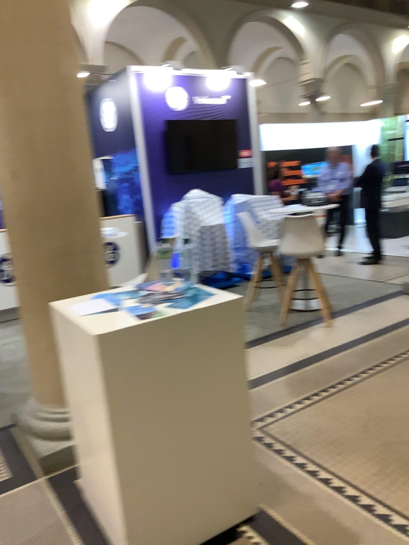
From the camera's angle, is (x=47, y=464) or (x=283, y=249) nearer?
(x=47, y=464)

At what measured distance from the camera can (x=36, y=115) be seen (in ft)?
7.66

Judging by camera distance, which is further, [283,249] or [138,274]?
[283,249]

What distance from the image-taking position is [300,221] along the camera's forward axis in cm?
428

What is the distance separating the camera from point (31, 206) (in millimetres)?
2371

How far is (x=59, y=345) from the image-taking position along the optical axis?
6.10ft

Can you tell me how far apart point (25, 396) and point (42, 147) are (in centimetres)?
186

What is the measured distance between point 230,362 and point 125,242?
112 cm

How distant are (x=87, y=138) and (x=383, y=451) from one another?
2247mm

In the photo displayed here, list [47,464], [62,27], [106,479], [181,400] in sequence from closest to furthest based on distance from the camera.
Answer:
[181,400], [106,479], [62,27], [47,464]

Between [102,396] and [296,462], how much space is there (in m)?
1.24

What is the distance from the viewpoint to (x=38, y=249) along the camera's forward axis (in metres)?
2.43

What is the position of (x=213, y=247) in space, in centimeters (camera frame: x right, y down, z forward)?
(4, -9, 202)

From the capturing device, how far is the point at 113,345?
1560mm

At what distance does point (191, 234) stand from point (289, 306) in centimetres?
282

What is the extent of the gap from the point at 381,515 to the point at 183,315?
1227mm

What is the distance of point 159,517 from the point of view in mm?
1736

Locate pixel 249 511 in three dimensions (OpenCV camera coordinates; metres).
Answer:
(0.19, 1.04, 1.95)

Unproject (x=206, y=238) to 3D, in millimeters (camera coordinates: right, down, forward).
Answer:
(14, -124, 2012)

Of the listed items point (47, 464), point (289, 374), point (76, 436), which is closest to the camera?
point (76, 436)

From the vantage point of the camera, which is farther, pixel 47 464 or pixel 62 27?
pixel 47 464

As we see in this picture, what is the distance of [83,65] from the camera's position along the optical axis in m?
2.38

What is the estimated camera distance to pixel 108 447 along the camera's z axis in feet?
5.21
